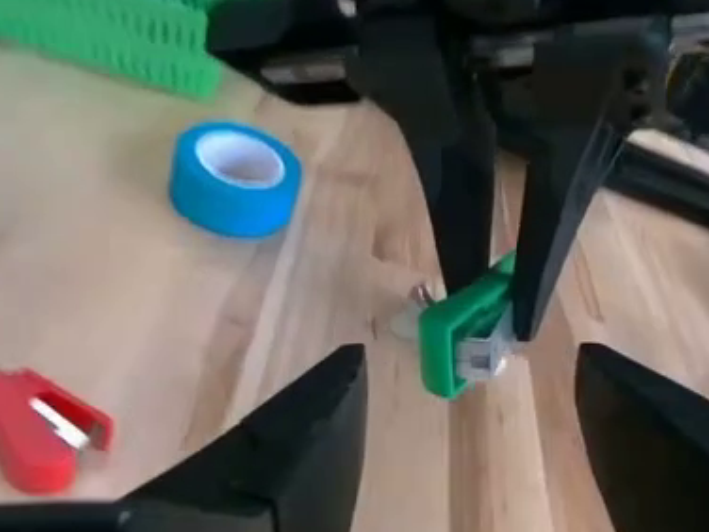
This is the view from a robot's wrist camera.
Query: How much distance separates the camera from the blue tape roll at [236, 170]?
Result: About 30.8 centimeters
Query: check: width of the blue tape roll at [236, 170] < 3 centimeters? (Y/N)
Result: N
